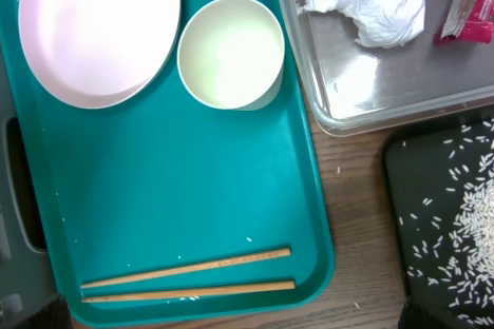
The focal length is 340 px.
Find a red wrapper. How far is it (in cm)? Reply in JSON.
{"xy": [470, 19], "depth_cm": 22.9}
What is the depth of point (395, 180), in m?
0.292
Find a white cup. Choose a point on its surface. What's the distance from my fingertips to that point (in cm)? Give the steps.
Where the fingertips would meet: at (232, 314), depth: about 9.5 cm
White cup: at (231, 53), depth: about 24.3 cm
Forward = object depth - fingertip depth = 24.3 - 9.5 = 14.8 cm
Right of the fingertips: about -0.1 cm
Down from the fingertips: about -13.1 cm
Straight-line distance = sqrt(forward^2 + right^2 + down^2) = sqrt(14.8^2 + (-0.1)^2 + (-13.1)^2) = 19.8 cm
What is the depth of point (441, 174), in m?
0.282
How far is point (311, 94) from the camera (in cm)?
29.6
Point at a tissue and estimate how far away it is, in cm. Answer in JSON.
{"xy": [375, 19], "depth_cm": 25.0}
